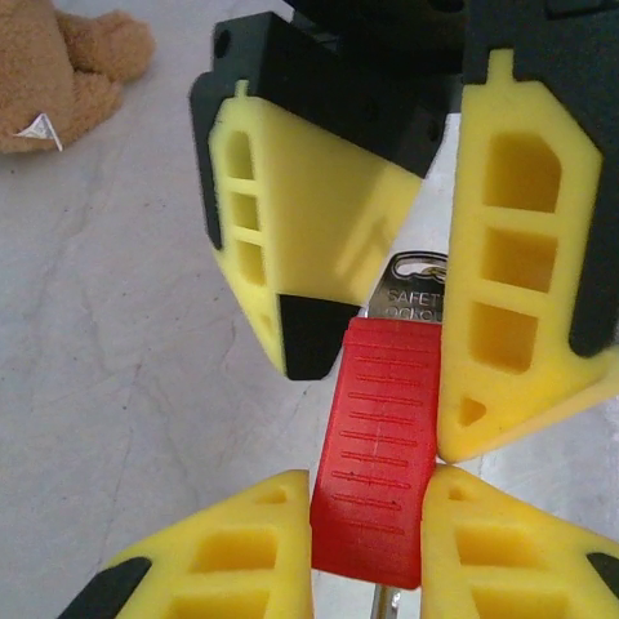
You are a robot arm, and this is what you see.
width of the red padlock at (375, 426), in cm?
1.9 centimeters
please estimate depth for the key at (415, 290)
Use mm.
107 millimeters
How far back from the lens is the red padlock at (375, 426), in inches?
3.4 inches
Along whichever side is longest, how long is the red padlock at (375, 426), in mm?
43 millimeters
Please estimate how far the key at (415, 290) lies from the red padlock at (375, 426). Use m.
0.032 meters
